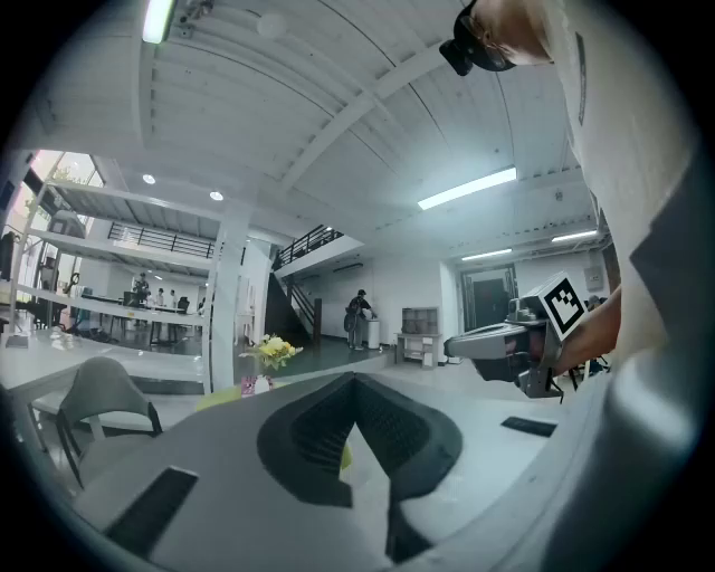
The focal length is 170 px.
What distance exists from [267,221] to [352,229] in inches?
247.38

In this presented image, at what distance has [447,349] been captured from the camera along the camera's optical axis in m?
0.21

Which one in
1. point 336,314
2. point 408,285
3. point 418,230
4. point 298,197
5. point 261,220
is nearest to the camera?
point 298,197

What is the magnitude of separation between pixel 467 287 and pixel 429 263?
308.8 cm

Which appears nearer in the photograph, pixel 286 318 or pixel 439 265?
pixel 439 265

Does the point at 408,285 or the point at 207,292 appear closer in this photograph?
the point at 207,292

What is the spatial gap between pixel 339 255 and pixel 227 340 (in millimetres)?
3282

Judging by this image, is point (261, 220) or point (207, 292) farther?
point (261, 220)

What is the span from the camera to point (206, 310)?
3.300ft

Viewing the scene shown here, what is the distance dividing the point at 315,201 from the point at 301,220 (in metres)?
6.33

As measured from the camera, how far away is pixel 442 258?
3888mm

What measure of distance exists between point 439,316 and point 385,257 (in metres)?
2.18

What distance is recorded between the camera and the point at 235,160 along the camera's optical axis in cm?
154.6

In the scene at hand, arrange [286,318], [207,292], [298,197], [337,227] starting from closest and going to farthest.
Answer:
[207,292] < [298,197] < [337,227] < [286,318]

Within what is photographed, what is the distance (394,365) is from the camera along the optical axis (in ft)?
11.56

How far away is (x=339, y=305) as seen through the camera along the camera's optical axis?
5.61 meters

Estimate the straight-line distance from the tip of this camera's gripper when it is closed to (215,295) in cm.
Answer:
192.0

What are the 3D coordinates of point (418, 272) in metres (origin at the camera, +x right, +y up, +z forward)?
(1.481, 0.322, 4.005)

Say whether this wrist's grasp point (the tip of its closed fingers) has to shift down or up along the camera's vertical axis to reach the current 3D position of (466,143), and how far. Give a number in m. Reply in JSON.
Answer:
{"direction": "up", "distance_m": 1.606}

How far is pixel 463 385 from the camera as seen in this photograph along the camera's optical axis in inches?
80.91

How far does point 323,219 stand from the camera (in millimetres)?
2578

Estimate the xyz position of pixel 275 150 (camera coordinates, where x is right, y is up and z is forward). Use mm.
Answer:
(-956, 1563, 1528)

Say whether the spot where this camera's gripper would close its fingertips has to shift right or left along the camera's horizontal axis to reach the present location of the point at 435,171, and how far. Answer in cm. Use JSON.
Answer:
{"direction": "right", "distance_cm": 98.2}

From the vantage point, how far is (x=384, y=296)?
14.848 feet

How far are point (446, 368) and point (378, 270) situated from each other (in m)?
3.03

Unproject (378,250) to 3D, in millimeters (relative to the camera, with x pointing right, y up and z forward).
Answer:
(542, 930, 4487)

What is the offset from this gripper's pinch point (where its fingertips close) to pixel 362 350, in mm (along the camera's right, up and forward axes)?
(99, -1531, 3826)
